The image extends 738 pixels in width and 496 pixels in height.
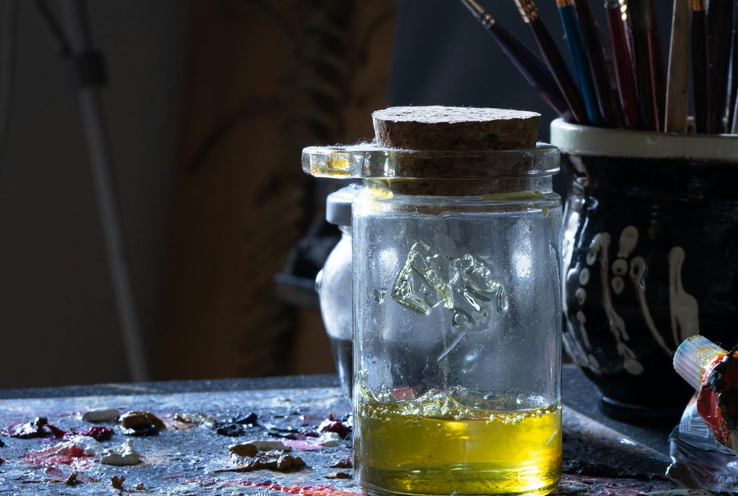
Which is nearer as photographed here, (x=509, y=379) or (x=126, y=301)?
(x=509, y=379)

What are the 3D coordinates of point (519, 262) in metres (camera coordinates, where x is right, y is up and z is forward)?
(0.07, -0.01, 0.62)

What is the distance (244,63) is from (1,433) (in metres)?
1.49

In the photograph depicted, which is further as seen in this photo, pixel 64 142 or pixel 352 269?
pixel 64 142

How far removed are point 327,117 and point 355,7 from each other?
6.9 inches

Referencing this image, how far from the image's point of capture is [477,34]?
174cm

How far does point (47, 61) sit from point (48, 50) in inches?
0.7

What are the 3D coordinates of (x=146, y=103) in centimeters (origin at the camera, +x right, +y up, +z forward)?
(-38, 25, 226)

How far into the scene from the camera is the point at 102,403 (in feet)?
2.61

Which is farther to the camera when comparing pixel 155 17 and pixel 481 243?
pixel 155 17

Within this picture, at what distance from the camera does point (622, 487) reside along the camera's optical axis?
644mm

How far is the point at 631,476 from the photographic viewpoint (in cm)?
66

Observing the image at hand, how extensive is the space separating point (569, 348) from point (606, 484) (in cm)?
15

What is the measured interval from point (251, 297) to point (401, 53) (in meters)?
0.54

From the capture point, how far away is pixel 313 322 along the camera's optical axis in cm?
212

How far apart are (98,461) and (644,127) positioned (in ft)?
1.16

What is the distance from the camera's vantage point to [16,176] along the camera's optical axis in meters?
2.16

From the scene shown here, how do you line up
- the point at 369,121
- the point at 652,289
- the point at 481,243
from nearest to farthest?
the point at 481,243, the point at 652,289, the point at 369,121

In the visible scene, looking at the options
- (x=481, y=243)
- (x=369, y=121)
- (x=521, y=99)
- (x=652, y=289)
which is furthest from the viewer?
(x=369, y=121)

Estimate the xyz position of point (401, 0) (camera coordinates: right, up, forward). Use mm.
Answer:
(46, 342, 1826)

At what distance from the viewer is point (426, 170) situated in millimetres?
599

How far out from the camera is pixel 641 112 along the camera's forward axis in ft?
2.47

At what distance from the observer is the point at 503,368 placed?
2.05 feet
